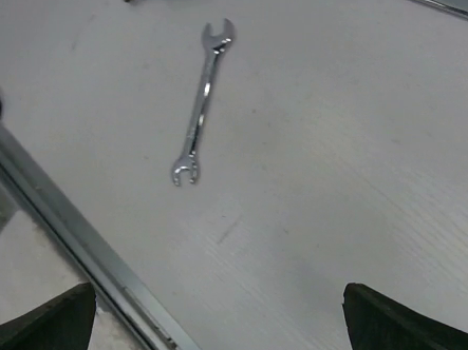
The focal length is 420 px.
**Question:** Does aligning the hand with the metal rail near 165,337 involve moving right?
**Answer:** No

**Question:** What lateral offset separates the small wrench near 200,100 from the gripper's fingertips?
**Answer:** Left: 1.5 centimetres

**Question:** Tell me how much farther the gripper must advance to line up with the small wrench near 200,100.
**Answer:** ~24.2 centimetres

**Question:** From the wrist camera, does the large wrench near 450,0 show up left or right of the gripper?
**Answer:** Right

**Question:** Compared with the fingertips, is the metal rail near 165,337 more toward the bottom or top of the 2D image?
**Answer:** Bottom

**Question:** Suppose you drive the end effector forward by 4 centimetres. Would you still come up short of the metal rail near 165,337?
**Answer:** Yes

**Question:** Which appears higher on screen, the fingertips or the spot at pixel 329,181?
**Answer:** The spot at pixel 329,181

